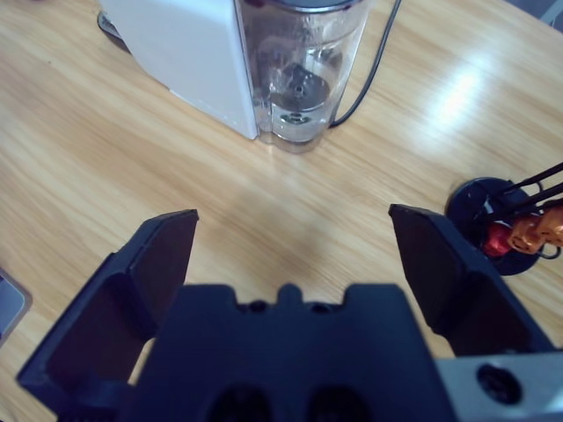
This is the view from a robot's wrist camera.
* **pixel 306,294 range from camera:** 27.0 cm
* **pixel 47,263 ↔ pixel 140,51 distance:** 24.9 cm
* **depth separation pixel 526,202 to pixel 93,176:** 6.0 cm
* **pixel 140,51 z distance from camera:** 28.3 cm
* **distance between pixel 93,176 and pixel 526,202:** 44.6 cm
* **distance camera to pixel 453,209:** 28.8 cm
